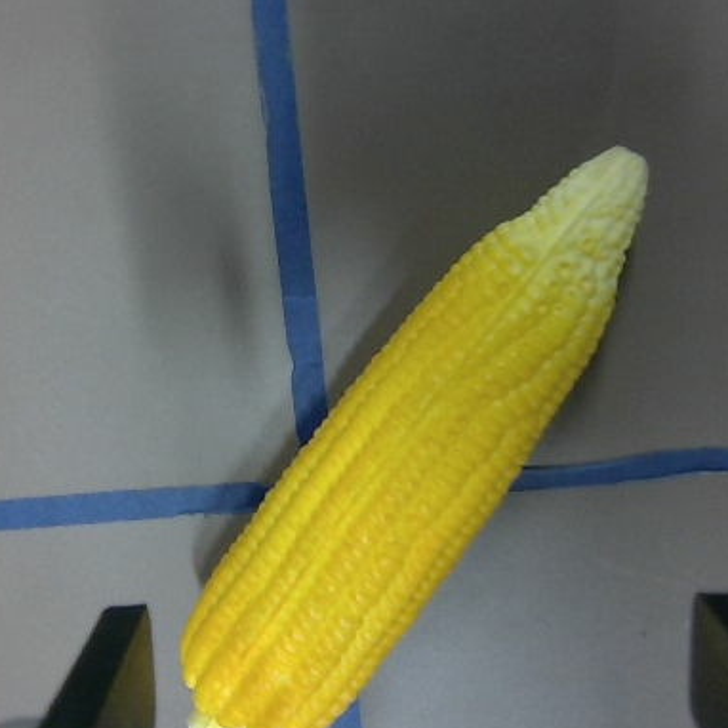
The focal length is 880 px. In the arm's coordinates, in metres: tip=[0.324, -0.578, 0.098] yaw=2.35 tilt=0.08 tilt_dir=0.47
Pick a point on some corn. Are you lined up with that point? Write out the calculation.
Corn: pixel (368, 519)
Going straight down, the gripper lands at: (402, 487)
Gap right in the image ≈ -0.008 m
Gap up in the image ≈ -0.009 m
Image right, in the arm's axes = (cos(yaw), sin(yaw)) = (cos(2.35), sin(2.35)) = (-0.703, 0.711)
Image up, in the arm's axes = (-sin(yaw), cos(yaw)) = (-0.711, -0.703)
Move = gap right * image right + gap up * image up = -0.008 * (-0.703, 0.711) + (-0.009) * (-0.711, -0.703) = (0.012, 0.001) m
Goal = tip + move = (0.324, -0.578) + (0.012, 0.001) = (0.336, -0.577) m
Length of the move = sqrt(0.012^2 + 0.001^2) = 0.012 m
Lined up (within 0.02 m)? 0.012 < 0.02, so yes
